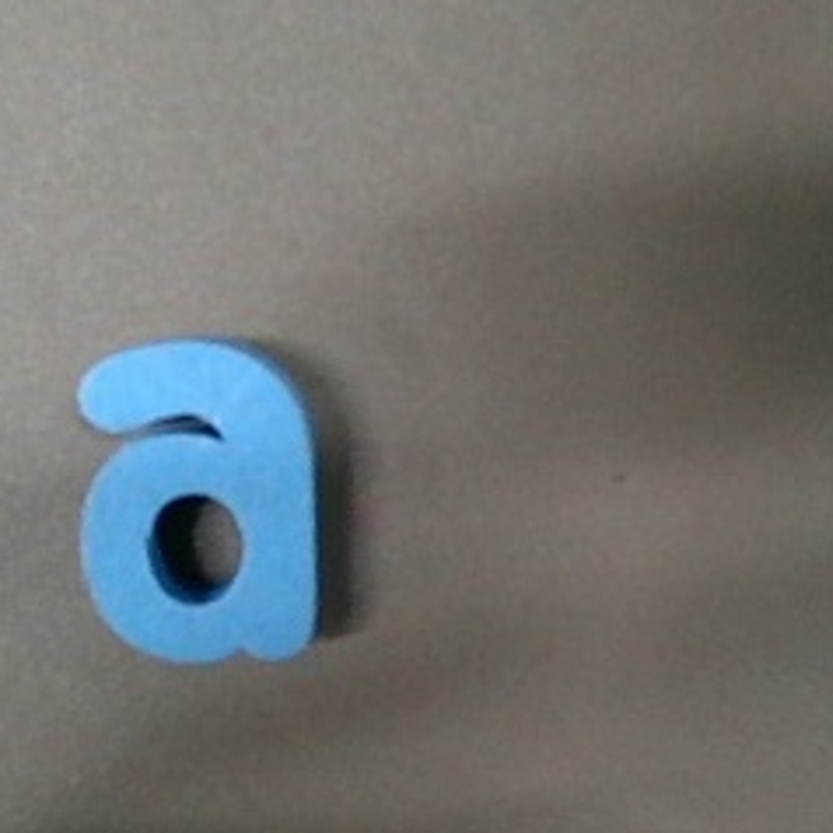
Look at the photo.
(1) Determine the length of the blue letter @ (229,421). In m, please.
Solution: Roughly 0.032m.
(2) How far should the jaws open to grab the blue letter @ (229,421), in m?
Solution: Approximately 0.023m.
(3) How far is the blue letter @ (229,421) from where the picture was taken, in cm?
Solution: Looks like 13.6cm.
